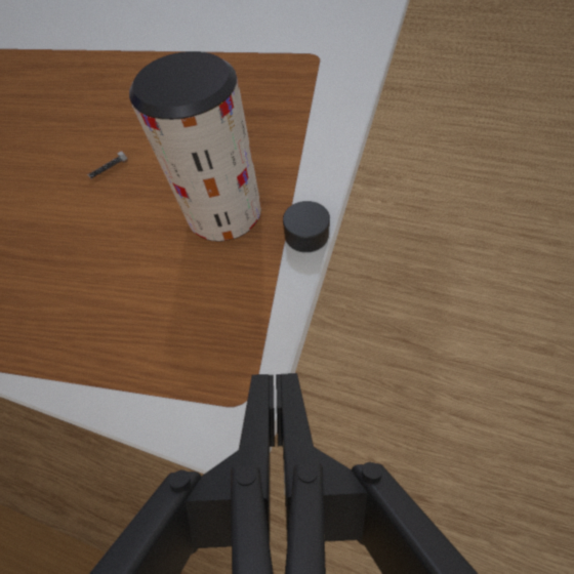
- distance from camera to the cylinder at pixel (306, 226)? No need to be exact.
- 27 centimetres.
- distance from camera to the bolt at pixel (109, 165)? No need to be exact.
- 35 centimetres.
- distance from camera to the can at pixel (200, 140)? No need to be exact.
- 21 centimetres.
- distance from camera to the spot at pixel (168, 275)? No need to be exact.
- 29 centimetres.
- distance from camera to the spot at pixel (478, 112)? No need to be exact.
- 165 centimetres.
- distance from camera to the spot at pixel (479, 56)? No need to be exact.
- 188 centimetres.
